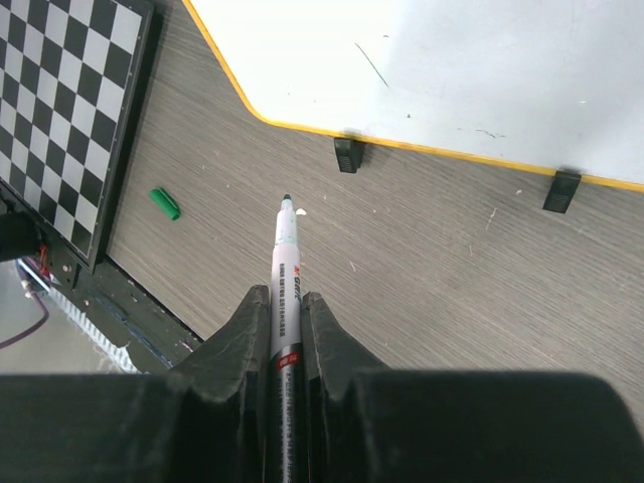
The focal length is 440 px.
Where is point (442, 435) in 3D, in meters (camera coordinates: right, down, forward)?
(0.009, 0.014, 0.032)

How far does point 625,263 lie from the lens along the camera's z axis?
0.909ft

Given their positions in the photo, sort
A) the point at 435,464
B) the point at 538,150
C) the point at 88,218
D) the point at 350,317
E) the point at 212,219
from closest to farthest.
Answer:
the point at 435,464
the point at 538,150
the point at 350,317
the point at 212,219
the point at 88,218

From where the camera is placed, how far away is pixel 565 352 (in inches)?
11.92

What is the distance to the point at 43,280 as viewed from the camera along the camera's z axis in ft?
1.968

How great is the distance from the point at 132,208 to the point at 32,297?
276 mm

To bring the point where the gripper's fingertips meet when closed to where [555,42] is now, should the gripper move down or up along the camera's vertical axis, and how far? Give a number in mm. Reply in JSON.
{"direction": "up", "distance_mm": 104}

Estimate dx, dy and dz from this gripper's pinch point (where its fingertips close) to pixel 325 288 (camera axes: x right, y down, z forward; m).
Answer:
(0.014, 0.021, 0.235)

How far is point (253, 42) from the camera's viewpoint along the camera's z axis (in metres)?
0.273

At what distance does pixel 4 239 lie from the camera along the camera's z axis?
0.522 meters

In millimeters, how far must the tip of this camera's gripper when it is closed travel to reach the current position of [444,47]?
150

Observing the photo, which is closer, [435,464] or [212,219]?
[435,464]

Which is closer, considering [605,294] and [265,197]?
[605,294]

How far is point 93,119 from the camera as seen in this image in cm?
45.6

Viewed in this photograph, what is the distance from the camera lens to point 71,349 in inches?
23.77

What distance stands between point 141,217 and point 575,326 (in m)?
0.423

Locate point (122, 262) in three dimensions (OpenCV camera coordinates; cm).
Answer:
(-24.2, 2.5, 51.2)

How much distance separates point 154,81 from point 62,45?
0.126m

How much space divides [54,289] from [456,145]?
1.887ft

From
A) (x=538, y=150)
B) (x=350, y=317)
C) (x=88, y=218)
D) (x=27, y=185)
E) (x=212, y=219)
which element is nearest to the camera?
(x=538, y=150)

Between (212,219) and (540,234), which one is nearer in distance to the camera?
(540,234)

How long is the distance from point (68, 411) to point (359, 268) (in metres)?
0.337

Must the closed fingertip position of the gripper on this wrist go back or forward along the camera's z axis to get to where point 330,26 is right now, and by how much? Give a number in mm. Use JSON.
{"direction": "forward", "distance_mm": 85}

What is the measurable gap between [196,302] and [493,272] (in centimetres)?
30.1

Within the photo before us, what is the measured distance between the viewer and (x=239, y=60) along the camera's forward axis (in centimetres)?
29.3

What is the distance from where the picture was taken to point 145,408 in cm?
3.3

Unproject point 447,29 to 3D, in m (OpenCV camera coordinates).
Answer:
(0.058, -0.098, 0.206)
